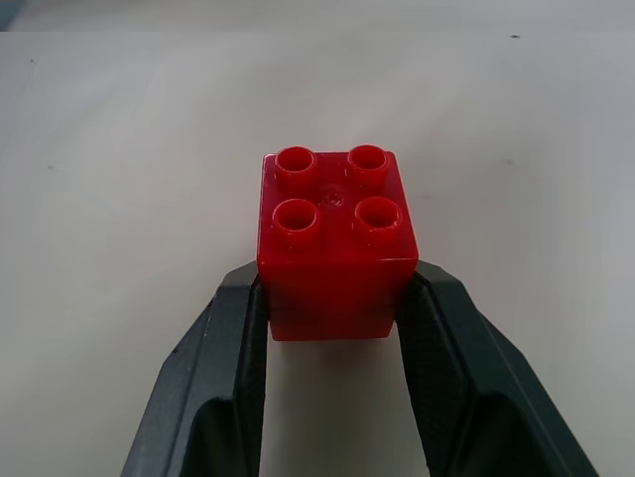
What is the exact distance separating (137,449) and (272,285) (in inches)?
1.45

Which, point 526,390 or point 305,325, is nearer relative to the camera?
point 526,390

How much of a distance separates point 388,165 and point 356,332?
0.131 ft

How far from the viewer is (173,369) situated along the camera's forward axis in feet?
0.203

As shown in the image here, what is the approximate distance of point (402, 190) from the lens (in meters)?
0.088

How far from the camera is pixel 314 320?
0.091 metres

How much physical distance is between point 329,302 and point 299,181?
1.08 inches

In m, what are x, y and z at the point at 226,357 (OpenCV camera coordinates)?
(-0.013, 0.019, 0.062)

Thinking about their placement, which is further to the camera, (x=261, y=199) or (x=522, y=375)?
(x=261, y=199)

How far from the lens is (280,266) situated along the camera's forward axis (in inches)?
2.99

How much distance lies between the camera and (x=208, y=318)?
6.8 centimetres

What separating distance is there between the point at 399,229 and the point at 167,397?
51mm

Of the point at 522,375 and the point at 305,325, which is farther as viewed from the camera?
the point at 305,325

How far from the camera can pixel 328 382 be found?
0.098 meters

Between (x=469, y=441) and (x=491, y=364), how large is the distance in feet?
0.044

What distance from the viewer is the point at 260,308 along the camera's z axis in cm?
7.8

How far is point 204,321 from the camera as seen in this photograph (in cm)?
6.8

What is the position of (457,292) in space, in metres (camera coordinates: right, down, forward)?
(0.027, 0.010, 0.072)

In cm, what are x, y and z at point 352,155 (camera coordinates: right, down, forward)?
(1.0, -1.9, 8.9)

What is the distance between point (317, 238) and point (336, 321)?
0.024 meters

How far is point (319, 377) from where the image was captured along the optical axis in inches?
3.90
